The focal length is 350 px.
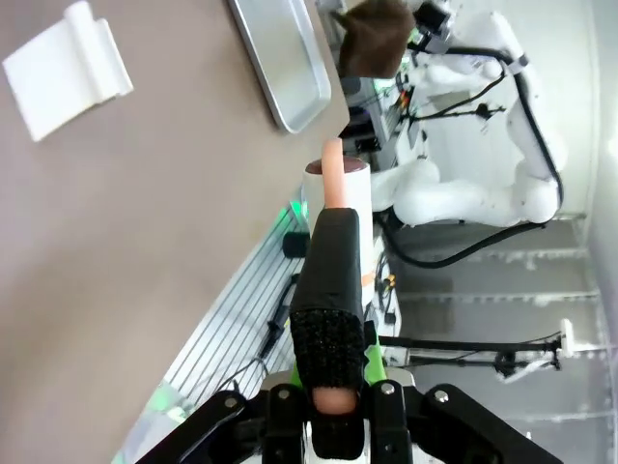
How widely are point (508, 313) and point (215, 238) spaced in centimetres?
306.1

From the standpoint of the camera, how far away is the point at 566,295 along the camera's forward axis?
2.643 m

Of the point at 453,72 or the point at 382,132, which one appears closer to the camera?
the point at 453,72

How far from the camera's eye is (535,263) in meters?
3.093

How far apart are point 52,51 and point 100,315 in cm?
29.6

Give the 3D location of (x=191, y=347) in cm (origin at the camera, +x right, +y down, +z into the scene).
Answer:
(-23.5, 22.0, 65.3)

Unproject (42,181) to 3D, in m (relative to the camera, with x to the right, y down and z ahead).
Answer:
(-0.280, -0.059, 0.290)

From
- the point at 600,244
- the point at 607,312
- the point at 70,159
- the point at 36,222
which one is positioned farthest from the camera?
the point at 600,244

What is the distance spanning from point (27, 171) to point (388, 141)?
6.708ft

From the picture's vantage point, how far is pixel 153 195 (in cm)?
42.7

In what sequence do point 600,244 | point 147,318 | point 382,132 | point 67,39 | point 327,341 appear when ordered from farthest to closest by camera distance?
point 600,244 > point 382,132 > point 147,318 > point 67,39 > point 327,341

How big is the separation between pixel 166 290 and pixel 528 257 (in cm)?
372.1

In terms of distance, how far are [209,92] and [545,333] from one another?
3.116 metres

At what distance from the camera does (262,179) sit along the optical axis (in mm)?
645

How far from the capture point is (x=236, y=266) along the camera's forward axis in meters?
0.578

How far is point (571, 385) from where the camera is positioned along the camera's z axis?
2.048m

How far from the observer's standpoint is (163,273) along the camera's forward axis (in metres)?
0.443

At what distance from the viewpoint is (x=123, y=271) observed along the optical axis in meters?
0.386

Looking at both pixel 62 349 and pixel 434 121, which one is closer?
pixel 62 349

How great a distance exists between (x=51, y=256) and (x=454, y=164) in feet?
13.158

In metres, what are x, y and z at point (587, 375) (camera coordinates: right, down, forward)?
(2.245, 1.113, 2.027)

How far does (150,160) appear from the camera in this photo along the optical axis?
421 millimetres
